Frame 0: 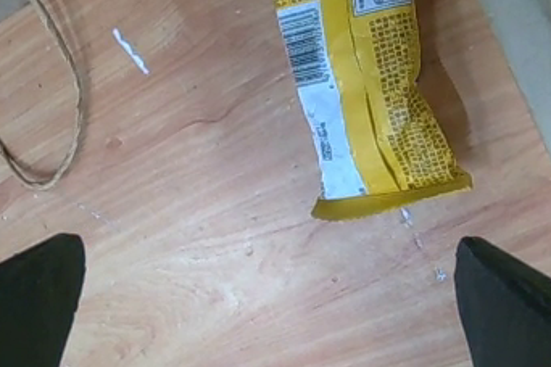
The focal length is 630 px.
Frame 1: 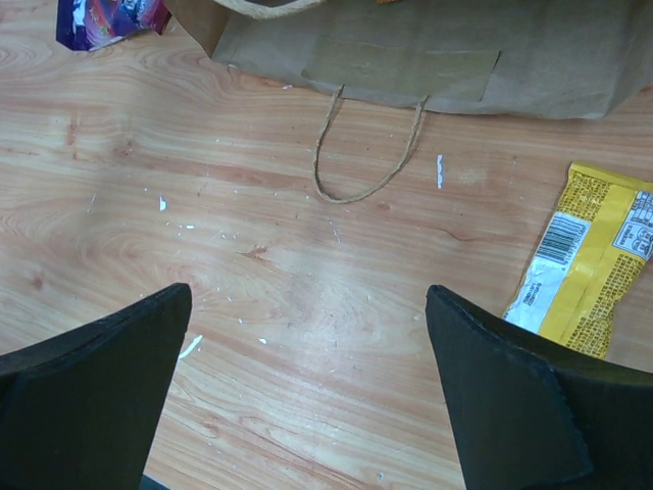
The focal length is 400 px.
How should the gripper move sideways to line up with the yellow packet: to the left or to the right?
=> right
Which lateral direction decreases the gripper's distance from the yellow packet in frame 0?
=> right
